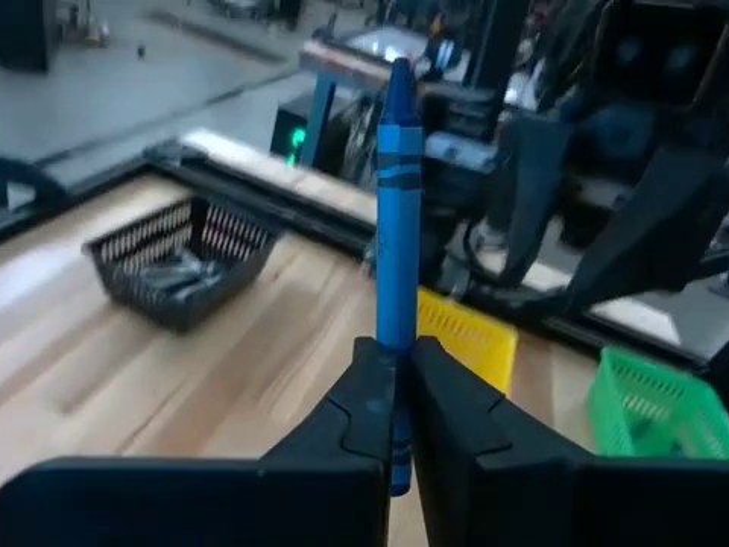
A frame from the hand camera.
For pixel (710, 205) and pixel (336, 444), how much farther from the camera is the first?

4.7 inches farther.

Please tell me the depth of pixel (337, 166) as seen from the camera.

85.3 inches, roughly.

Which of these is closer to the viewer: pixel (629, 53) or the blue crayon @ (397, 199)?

It's the blue crayon @ (397, 199).

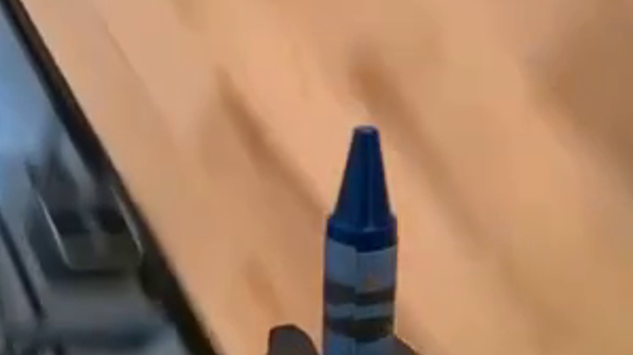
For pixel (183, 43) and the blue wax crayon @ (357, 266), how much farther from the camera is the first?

10.8 inches farther.

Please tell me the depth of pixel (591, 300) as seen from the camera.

8.3 inches, roughly.

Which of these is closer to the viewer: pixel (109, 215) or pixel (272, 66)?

It's pixel (272, 66).

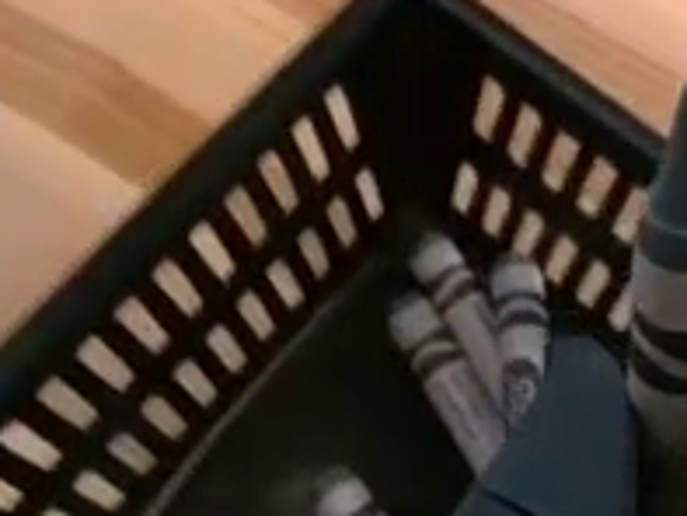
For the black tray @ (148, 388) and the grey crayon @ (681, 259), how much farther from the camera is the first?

3.8 inches farther.

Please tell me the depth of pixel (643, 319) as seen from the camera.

3.3 inches, roughly.

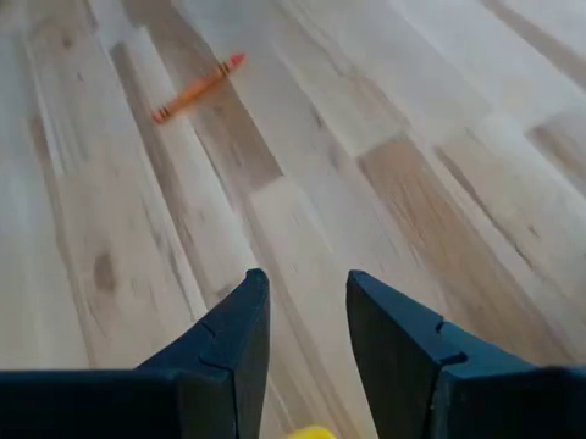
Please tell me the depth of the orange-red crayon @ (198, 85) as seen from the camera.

12.8 inches, roughly.

